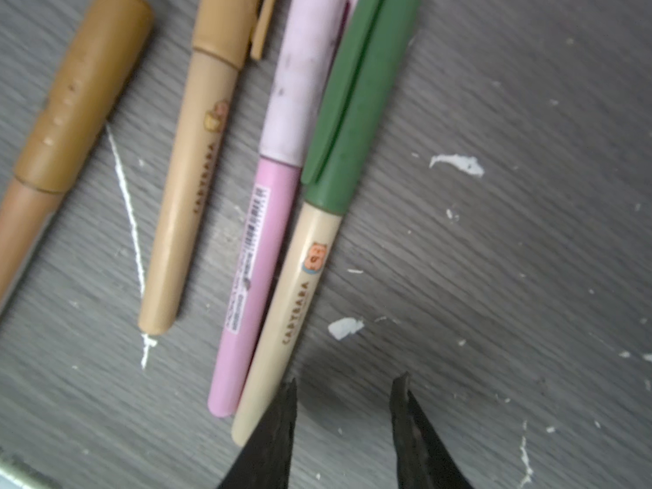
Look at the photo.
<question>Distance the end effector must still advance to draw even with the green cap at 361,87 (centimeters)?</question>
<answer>Around 2 cm forward.</answer>
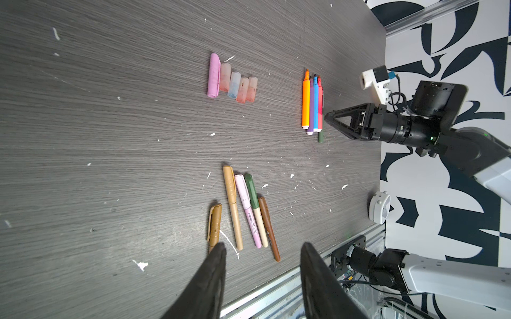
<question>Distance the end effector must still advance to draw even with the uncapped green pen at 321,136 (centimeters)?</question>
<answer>Around 35 cm forward.</answer>
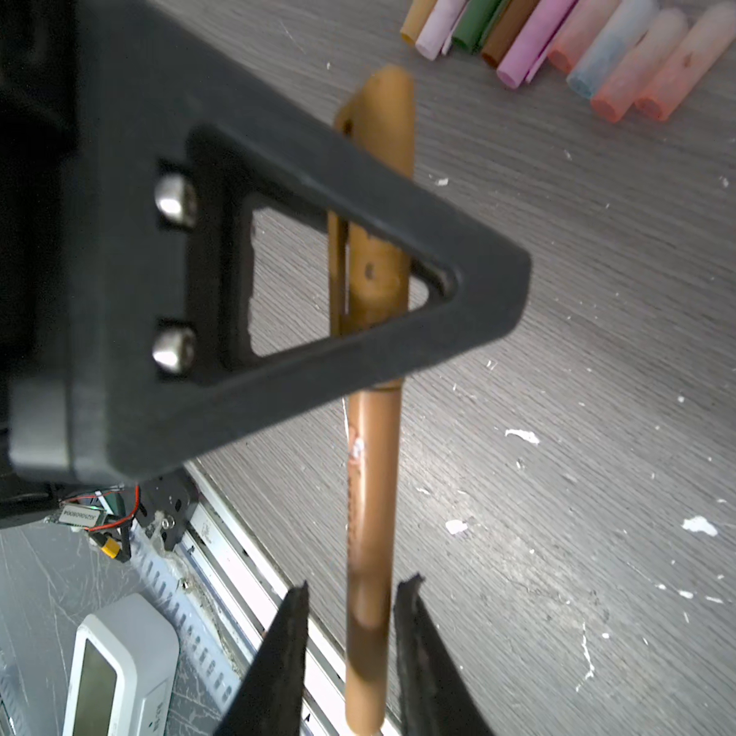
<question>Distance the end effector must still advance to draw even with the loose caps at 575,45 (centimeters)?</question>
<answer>Around 16 cm forward.</answer>
